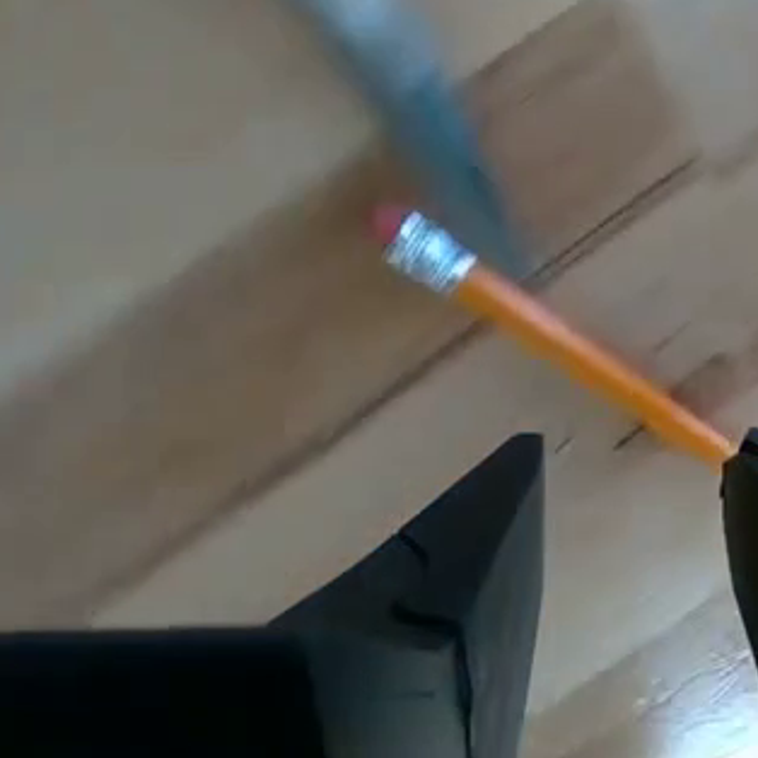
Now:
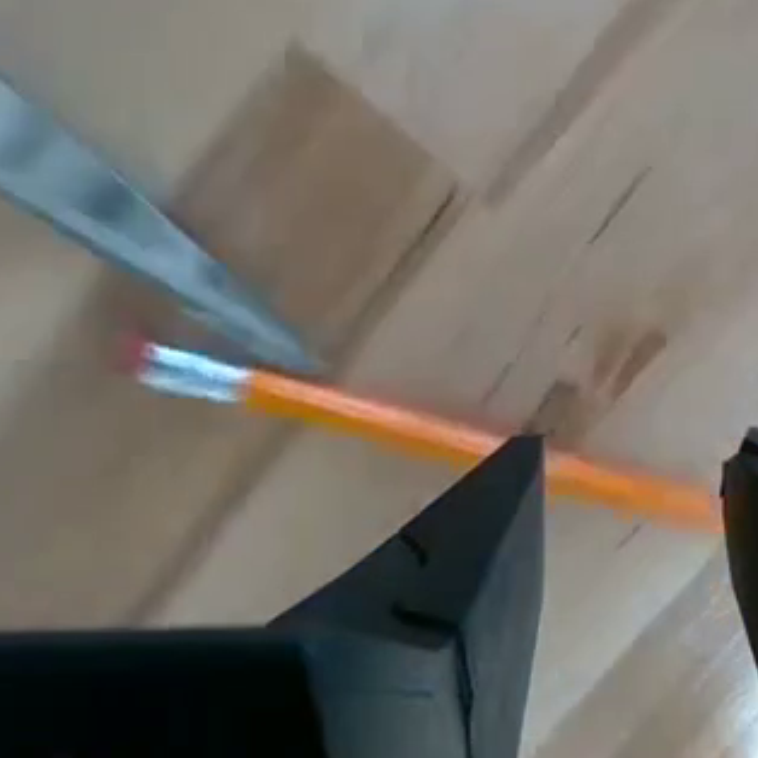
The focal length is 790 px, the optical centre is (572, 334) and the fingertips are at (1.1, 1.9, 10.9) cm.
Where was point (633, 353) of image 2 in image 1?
out of view
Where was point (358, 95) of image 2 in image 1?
[645, 48]
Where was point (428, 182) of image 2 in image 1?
[676, 142]
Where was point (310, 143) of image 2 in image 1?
[590, 76]
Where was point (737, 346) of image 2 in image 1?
out of view
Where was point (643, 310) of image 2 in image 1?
out of view
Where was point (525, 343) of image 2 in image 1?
[703, 310]
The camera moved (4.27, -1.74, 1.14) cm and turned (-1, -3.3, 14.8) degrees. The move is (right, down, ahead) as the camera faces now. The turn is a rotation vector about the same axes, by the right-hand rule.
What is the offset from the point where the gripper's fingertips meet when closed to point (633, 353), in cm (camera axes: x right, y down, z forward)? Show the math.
Match in image 1: out of view, so can't triangulate
Depth by eye ~ 15.6 cm
Right of the camera = (x - centre x) * depth / focal length = (633 - 572) * 15.6 / 790 = 1.2 cm
Down from the camera = (y - centre y) * depth / focal length = (353 - 334) * 15.6 / 790 = 0.4 cm
From the fingertips = (right, down, depth) - fingertips = (1.2, 0.4, 15.6) - (1.1, 1.9, 10.9) = (0.1, -1.5, 4.7) cm
Between the fingers? no
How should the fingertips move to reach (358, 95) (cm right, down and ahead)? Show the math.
Match in image 1: (645, 48)
Lens distortion: small
Corrected for the turn = (645, 48) rotated by (1, 3.3, -14.8) degrees = (613, 16)
Shift in x = 613 - 358 = 255 px
Pixels from centre = 613 - 572 = 41 px
Depth = (focal length * move right - pixels from centre * move ahead) / shift = (790 * 4.27 - 41 * 1.14) / 255 = (3373.3 - 46.74) / 255 = 3326.56 / 255 = 13.0 cm
Right of the camera = (x - centre x) * depth / focal length = (358 - 572) * 13.0 / 790 = -3.5 cm
Down from the camera = (y - centre y) * depth / focal length = (95 - 334) * 13.0 / 790 = -3.9 cm
From the fingertips = (right, down, depth) - fingertips = (-3.5, -3.9, 13.0) - (1.1, 1.9, 10.9) = (-4.6, -5.8, 2.1) cm
Between the fingers? no
